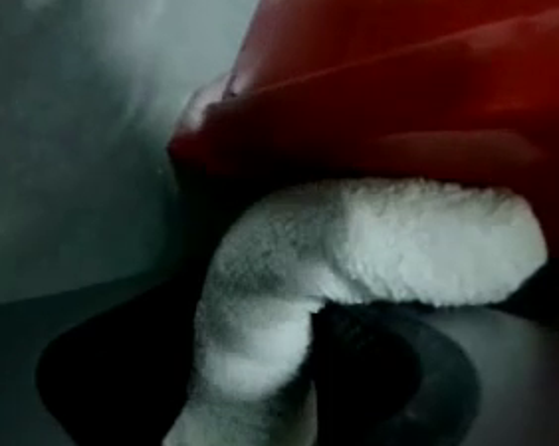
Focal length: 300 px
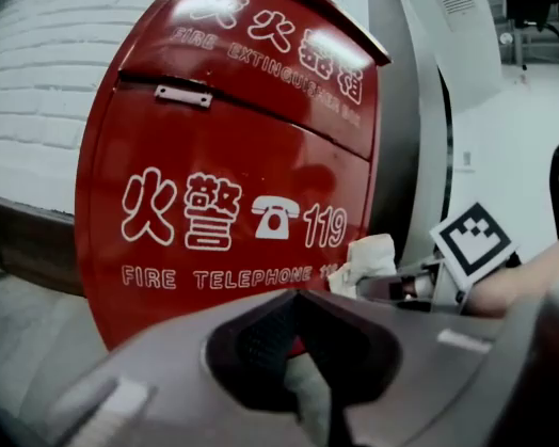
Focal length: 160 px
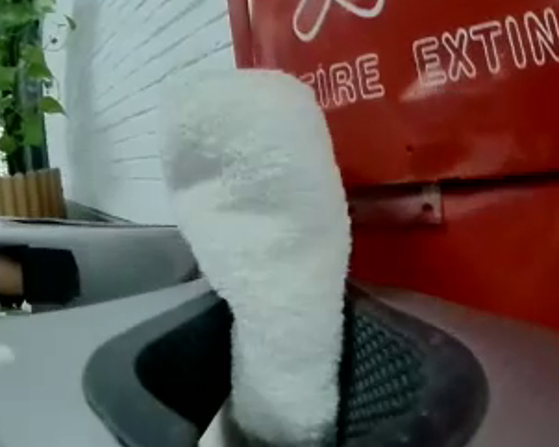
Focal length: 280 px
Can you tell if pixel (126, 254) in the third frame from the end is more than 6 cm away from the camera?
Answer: Yes
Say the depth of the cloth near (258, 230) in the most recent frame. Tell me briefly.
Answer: Around 8 cm.
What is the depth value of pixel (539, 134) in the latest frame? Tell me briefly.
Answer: Depth: 7 cm.
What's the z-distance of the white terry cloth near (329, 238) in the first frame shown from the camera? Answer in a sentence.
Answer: The camera is 9 cm from the white terry cloth near (329, 238) in the first frame shown.
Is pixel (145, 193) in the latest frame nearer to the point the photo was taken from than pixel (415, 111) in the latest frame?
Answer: No
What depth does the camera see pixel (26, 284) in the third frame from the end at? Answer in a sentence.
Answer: The depth is 9 cm.
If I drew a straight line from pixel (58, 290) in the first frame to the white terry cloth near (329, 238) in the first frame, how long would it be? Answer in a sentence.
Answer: It's about 10 cm.
